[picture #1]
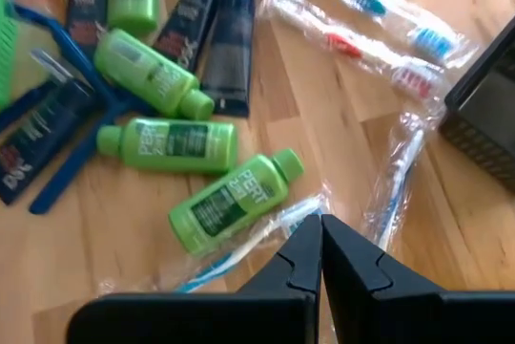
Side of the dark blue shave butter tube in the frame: left.
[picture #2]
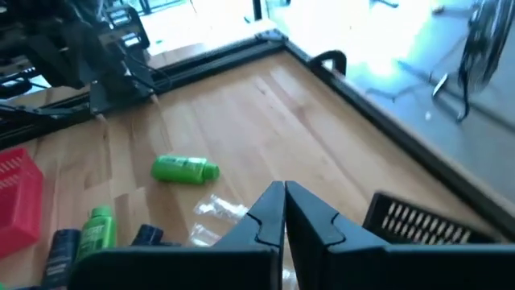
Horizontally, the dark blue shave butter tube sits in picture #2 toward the left.
